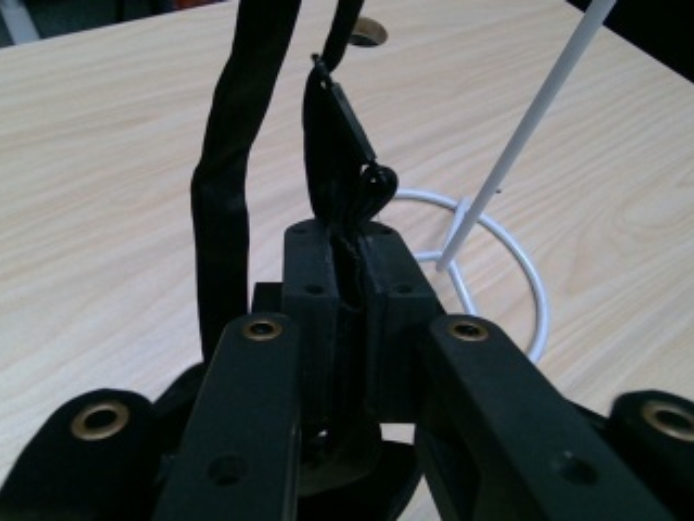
how far away is pixel (410, 118) from the camera in this shot
[centimeters]

35.6 cm.

Ranking pixel (252, 391) and pixel (523, 298) by distance from the camera, which comes out farther?

Pixel (523, 298).

Distance of pixel (452, 29) from the lens (centimeters)?

44.1 cm.

Along the optical axis, what's the offset from pixel (367, 272) to pixel (445, 109) (centimeters)?

27.6 cm.

Give the depth of pixel (9, 296) relative to the camera. [centimeters]

22.1 cm.

